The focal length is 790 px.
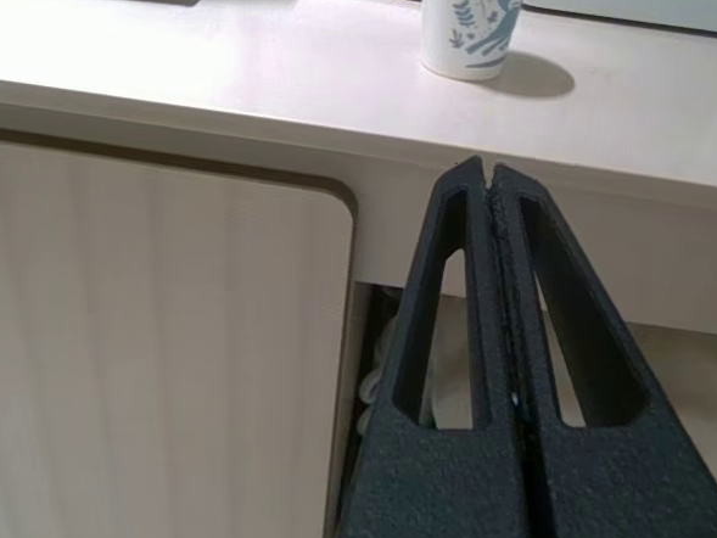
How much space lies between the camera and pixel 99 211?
1.509 feet

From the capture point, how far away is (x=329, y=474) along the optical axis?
577 mm

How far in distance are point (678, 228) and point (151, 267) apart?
303mm

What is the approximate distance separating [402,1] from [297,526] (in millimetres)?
403

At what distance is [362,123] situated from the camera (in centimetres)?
42.2

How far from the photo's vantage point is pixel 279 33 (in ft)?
1.680

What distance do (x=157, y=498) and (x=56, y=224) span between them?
0.810 ft

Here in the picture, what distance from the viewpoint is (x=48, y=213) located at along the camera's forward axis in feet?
1.530

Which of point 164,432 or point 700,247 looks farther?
point 164,432

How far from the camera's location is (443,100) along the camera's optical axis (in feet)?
1.492

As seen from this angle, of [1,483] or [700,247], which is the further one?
[1,483]

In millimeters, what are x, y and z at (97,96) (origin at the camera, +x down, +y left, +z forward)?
(-91, 135, 422)

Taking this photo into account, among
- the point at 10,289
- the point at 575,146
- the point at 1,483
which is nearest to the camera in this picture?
the point at 575,146

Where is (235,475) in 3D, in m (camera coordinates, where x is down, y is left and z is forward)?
(0.147, 0.087, 0.588)

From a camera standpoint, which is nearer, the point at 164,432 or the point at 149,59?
the point at 149,59

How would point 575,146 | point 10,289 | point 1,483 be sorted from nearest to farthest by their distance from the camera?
point 575,146 < point 10,289 < point 1,483

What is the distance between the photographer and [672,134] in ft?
1.472

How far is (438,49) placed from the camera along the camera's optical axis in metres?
0.474

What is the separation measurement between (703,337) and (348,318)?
0.397 m

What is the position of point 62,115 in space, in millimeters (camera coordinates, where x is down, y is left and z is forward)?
(-83, 157, 432)

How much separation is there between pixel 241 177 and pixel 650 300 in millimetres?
248

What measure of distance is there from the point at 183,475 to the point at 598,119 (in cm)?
38.3

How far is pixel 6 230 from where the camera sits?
47.8 cm
